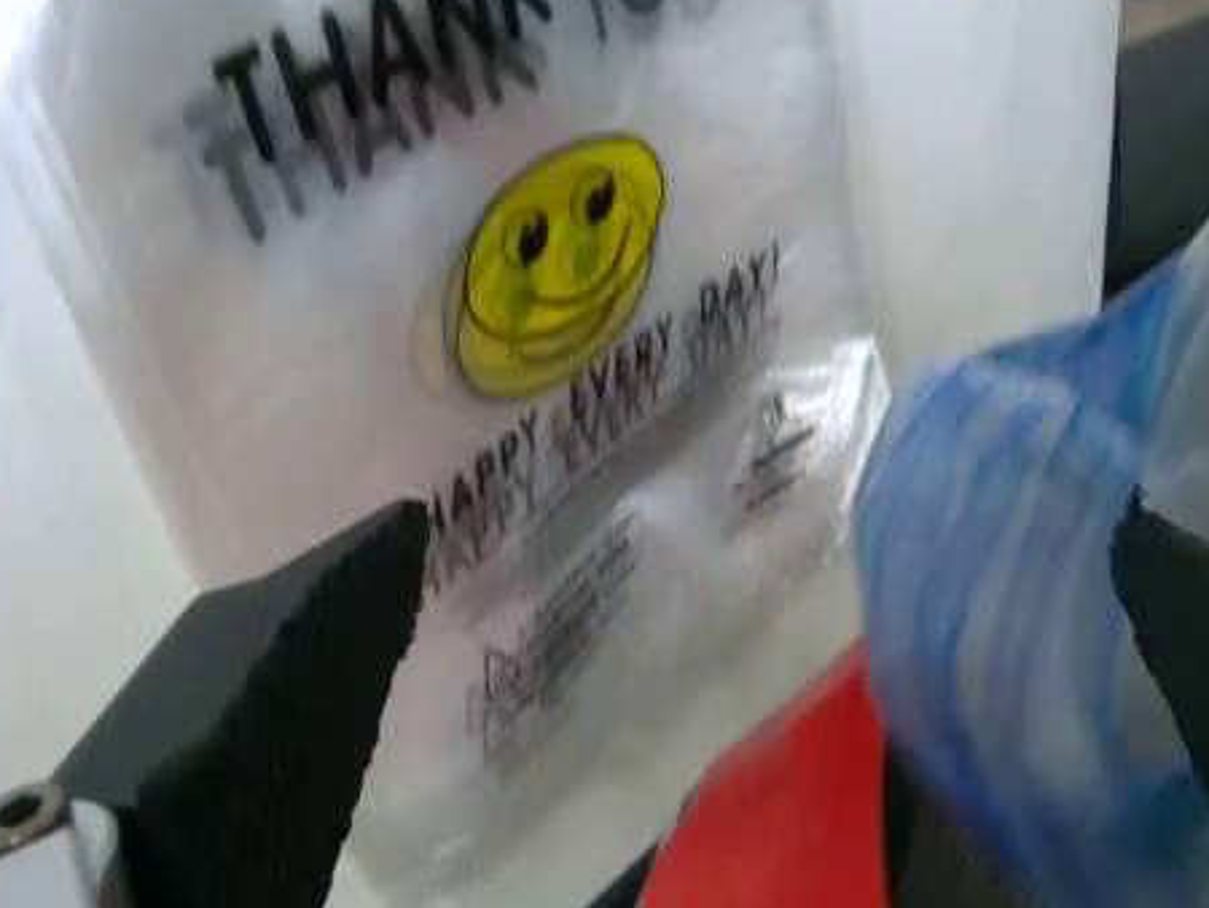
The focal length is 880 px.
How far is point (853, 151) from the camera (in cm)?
52.5
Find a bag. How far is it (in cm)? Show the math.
Position in the image: (439, 192)
Opposite edges: (120, 410), (830, 64)
Size in pixels = √((830 - 120)² + (410 - 64)²) = 790 px
Real size ≈ 33.8 cm
Depth = focal length × real size / size in pixels = 880 × 33.8 / 790 = 37.7 cm
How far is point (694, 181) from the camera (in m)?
0.426
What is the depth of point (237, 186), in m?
0.300
